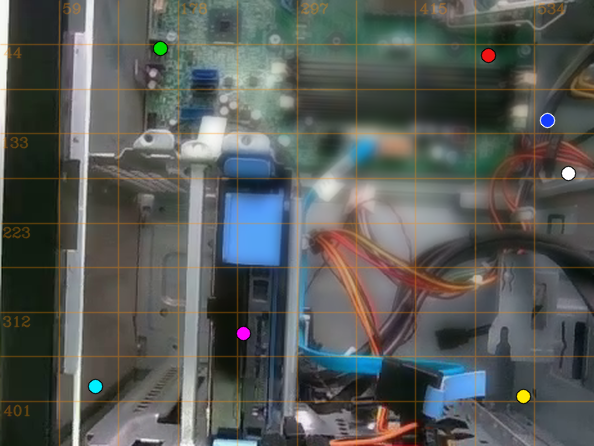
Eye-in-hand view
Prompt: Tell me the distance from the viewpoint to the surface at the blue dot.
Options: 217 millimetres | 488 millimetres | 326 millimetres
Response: 326 millimetres

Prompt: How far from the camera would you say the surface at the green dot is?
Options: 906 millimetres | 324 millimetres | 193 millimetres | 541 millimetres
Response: 324 millimetres

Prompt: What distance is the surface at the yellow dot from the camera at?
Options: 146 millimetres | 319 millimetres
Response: 319 millimetres

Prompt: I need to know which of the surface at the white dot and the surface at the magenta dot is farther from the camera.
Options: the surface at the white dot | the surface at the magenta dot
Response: the surface at the white dot

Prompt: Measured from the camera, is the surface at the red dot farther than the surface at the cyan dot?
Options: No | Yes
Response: Yes

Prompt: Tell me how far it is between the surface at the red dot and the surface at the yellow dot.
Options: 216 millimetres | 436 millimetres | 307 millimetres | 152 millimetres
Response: 216 millimetres

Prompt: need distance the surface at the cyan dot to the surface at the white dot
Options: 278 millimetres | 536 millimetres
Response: 278 millimetres

